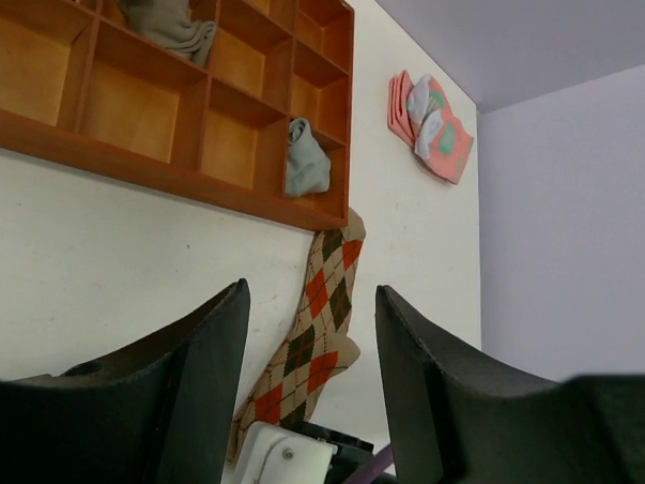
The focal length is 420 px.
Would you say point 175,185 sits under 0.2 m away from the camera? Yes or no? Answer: no
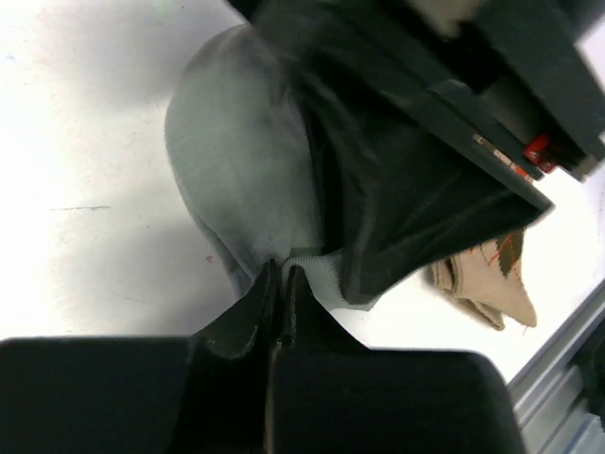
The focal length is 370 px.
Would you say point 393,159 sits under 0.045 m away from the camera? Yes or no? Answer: no
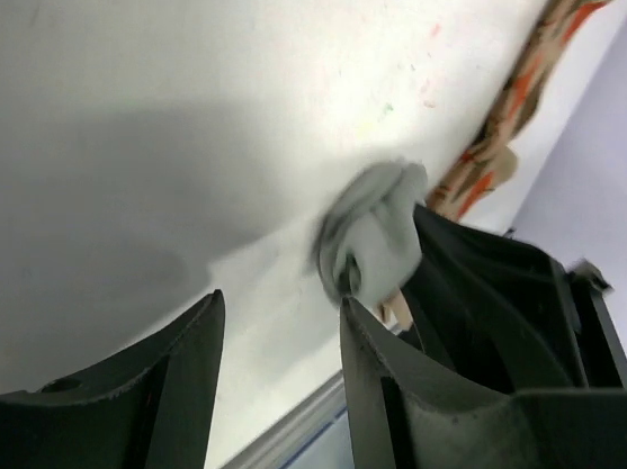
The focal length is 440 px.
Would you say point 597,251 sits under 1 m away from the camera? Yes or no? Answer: yes
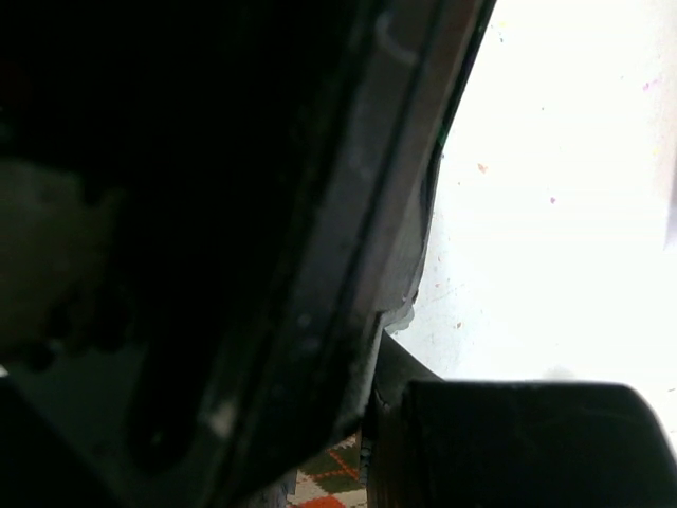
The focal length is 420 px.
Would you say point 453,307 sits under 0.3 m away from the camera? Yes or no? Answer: yes
